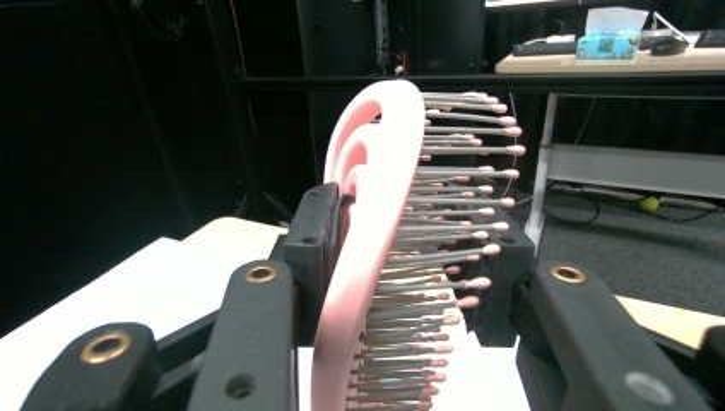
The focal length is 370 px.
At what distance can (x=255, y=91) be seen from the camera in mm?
1289

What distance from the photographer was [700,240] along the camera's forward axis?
4.914 feet

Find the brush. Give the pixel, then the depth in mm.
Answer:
(377, 249), 71 mm

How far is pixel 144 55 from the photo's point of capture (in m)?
1.107

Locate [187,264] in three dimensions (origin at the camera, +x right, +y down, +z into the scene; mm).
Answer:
(-204, 69, 434)

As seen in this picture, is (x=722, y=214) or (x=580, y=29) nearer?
(x=580, y=29)

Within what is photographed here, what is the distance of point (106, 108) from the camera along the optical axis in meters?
1.034

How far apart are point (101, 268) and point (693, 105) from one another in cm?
197.1

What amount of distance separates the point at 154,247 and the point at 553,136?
55.46 inches

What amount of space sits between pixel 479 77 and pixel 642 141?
0.877m

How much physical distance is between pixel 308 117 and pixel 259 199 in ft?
1.333

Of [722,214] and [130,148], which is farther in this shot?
[722,214]

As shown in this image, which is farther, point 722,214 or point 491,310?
point 722,214

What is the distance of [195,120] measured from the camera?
1.297m

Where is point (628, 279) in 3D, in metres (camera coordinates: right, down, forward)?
(0.974, 0.273, 1.346)

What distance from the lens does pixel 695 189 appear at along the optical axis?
132.2cm

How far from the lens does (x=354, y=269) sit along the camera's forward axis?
0.070 m

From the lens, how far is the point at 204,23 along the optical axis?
47.25 inches
